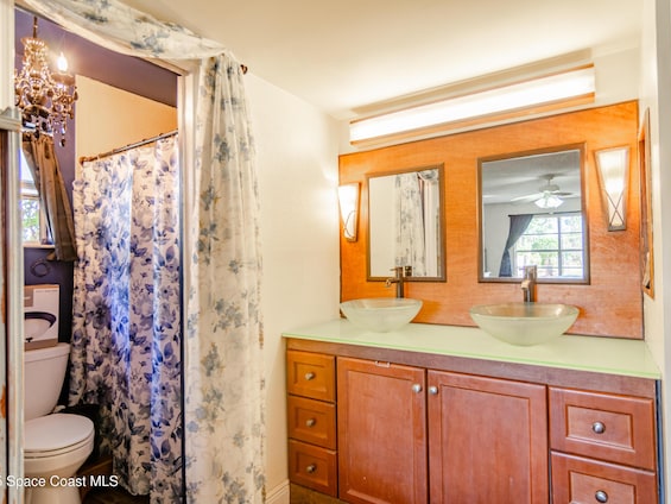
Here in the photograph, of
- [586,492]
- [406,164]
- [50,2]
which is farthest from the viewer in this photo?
[406,164]

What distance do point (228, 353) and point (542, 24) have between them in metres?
1.89

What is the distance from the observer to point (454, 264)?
2.22 m

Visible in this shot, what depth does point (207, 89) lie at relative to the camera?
65.0 inches

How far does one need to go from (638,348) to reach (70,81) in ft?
11.1

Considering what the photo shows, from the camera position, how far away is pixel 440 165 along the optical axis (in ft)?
7.48

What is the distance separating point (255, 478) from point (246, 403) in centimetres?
37

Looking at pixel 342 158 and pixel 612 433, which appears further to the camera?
pixel 342 158

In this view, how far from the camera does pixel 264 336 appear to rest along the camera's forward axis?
1982mm

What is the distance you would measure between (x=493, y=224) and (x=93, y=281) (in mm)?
2397

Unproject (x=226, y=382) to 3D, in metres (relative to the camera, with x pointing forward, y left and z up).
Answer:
(1.62, 0.45, -0.54)

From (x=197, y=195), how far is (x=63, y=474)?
1491mm

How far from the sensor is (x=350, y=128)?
2.50 m

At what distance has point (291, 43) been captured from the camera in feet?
5.73

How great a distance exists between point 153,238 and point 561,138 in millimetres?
2163

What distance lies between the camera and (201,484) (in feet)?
5.00

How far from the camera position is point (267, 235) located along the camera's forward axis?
2.06 metres

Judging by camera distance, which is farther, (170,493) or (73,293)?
(73,293)

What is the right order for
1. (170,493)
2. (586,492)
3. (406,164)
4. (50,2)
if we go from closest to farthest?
(50,2)
(586,492)
(170,493)
(406,164)

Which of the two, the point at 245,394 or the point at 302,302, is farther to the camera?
the point at 302,302

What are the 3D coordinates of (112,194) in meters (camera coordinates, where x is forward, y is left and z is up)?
(2.36, 1.35, 0.35)

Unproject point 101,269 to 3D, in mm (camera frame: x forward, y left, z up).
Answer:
(2411, 1442, -106)

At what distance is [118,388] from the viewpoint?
229 cm
